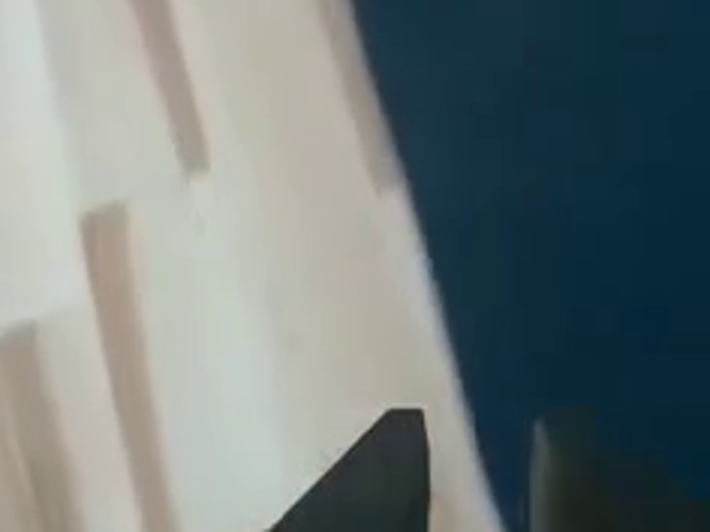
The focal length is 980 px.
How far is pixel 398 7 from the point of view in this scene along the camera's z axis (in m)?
0.281

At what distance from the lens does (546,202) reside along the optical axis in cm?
25.7

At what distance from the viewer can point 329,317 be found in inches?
10.43

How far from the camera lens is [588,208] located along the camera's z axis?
0.254 metres

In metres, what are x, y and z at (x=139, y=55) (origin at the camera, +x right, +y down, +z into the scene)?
(-0.066, -0.064, 0.304)

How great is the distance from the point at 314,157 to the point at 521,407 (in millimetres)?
91

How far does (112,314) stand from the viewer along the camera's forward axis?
28.0 centimetres

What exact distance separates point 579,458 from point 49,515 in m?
0.211

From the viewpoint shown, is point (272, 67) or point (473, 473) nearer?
point (473, 473)

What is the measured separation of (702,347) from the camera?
238 mm

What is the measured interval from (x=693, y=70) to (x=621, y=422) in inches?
3.72

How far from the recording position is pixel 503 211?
259 millimetres

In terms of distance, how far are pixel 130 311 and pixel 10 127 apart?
76mm

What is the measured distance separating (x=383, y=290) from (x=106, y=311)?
0.080 metres

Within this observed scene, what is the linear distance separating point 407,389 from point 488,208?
0.052 metres

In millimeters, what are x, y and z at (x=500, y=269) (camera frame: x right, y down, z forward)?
(38, 1, 255)

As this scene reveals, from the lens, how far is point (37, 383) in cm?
28.0

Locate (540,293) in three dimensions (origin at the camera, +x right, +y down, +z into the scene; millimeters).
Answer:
(47, 7, 251)

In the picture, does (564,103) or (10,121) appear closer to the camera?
(564,103)

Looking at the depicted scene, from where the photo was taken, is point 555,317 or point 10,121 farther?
point 10,121

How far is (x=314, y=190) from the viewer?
0.276 metres
